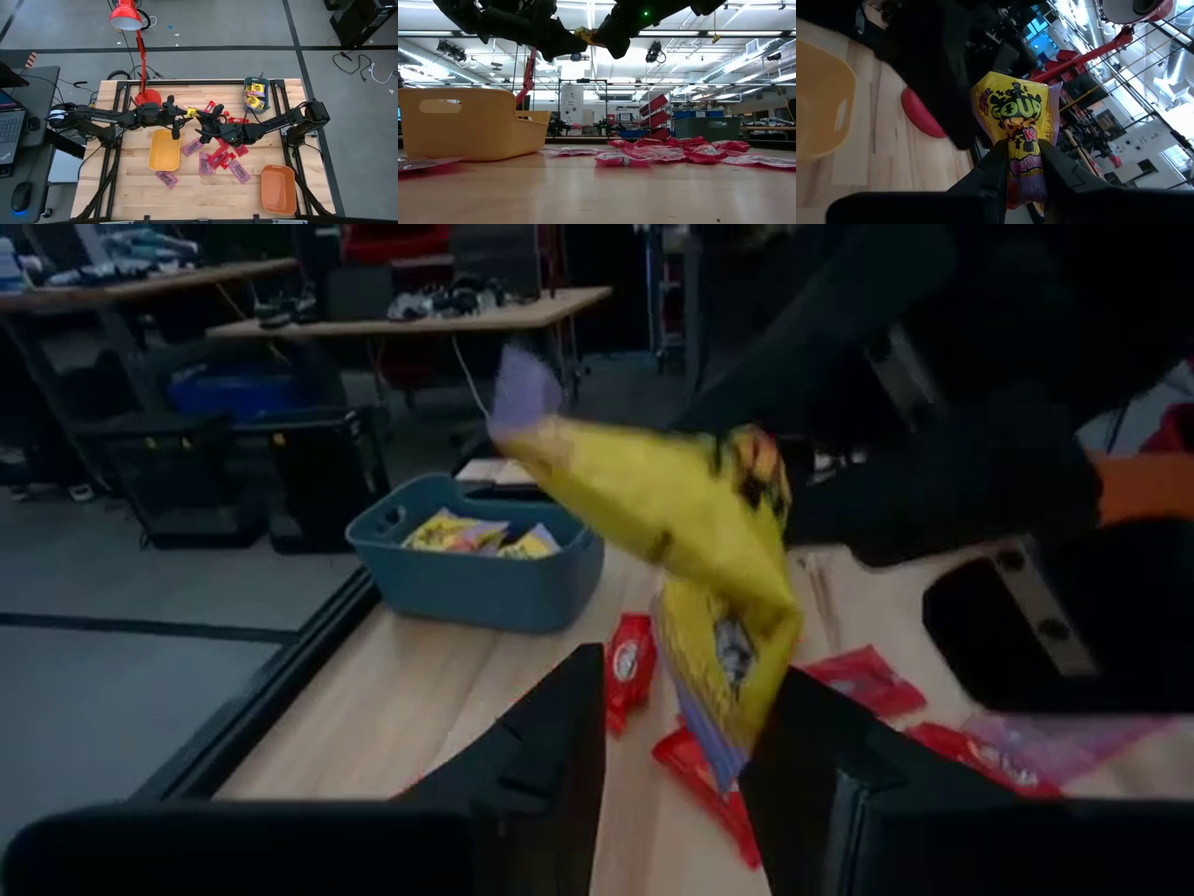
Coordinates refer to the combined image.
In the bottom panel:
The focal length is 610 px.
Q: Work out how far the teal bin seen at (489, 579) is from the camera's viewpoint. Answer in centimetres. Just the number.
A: 46
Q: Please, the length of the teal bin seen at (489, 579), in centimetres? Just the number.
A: 21
